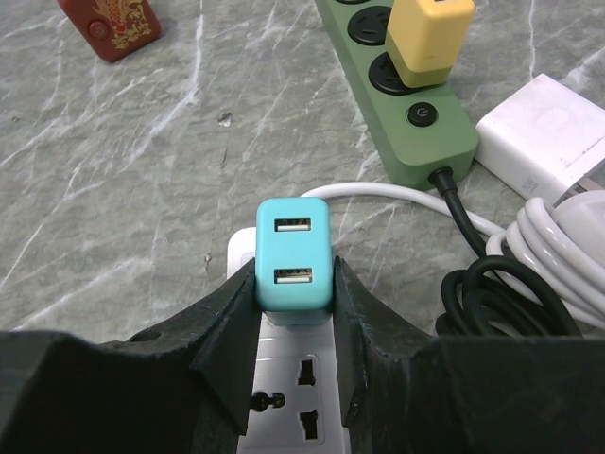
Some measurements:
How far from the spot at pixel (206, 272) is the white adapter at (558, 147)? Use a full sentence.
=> The direct distance between the white adapter at (558, 147) and the spot at pixel (206, 272) works out to 18.6 centimeters.
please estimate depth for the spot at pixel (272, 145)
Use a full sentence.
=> The camera is separated from the spot at pixel (272, 145) by 23.1 centimeters.
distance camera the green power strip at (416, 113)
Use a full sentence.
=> From the lens, the green power strip at (416, 113) is about 19.2 centimeters away.
